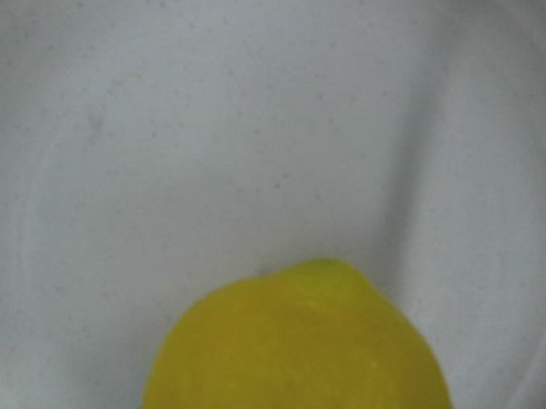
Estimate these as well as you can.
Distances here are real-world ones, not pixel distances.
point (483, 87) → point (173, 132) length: 7 cm
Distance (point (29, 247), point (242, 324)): 6 cm
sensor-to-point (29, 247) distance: 14 cm
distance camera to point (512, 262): 15 cm
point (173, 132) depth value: 14 cm
